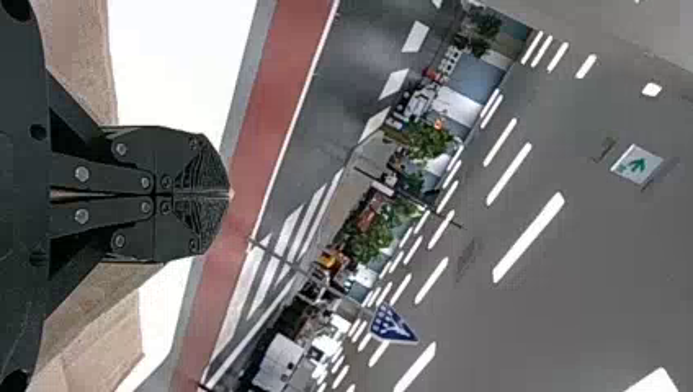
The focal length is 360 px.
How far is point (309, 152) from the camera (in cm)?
425.8
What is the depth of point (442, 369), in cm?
443.2
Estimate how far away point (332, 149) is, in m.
5.205
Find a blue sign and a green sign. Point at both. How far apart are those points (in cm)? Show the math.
Blue sign: pixel (394, 324), depth ≈ 349.2 cm
Green sign: pixel (636, 164), depth ≈ 249.4 cm
Offset in the image plane ≈ 218.5 cm
Depth offset = 349.2 − 249.4 = 99.8 cm
Distance = √(offset in the image plane² + depth offset²) = √(218.5² + 99.8²) = 240.2 cm
